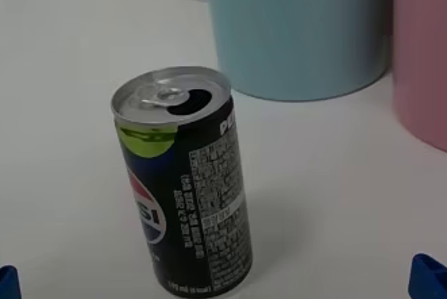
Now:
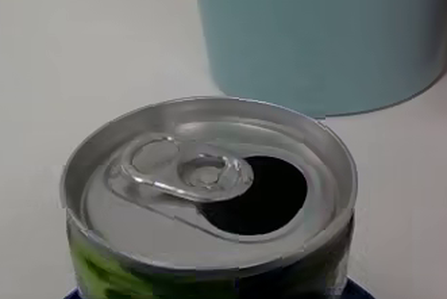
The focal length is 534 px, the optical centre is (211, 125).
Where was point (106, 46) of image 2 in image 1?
[144, 54]
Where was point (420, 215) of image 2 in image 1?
[344, 159]
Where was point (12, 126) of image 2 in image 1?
[78, 105]
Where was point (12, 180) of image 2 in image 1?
[80, 137]
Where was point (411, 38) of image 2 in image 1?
[353, 50]
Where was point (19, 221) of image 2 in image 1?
[86, 159]
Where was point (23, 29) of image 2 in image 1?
[81, 39]
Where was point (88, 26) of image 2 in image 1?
[131, 39]
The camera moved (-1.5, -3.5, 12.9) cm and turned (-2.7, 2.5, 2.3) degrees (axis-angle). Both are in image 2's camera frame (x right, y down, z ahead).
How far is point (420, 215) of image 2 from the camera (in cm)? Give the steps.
Same point in image 1: (344, 159)
Lens distortion: small
Corrected for the turn = (344, 159) rotated by (2.7, -2.5, -2.3) degrees = (320, 129)
Disparity in x = 320 − 420 = -100 px
Pixels from centre = 320 − 211 = 109 px
Depth = (focal length × move right − pixels from centre × move ahead) / disparity = (534 × (-1.5) − 109 × 12.9) / (-100) = (-801 − 1406.1) / (-100) = -2207.1 / (-100) = 22.1 cm
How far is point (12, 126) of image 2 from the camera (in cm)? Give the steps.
Same point in image 1: (78, 105)
Lens distortion: small
Corrected for the turn = (78, 105) rotated by (2.7, -2.5, -2.3) degrees = (51, 85)
Disparity in y = 85 − 126 = -41 px
Pixels from centre = 85 − 125 = -40 px
Depth = (focal length × move down − pixels from centre × move ahead) / disparity = (534 × (-3.5) − (-40) × 12.9) / (-41) = (-1869 − (-516)) / (-41) = -1353 / (-41) = 33.0 cm
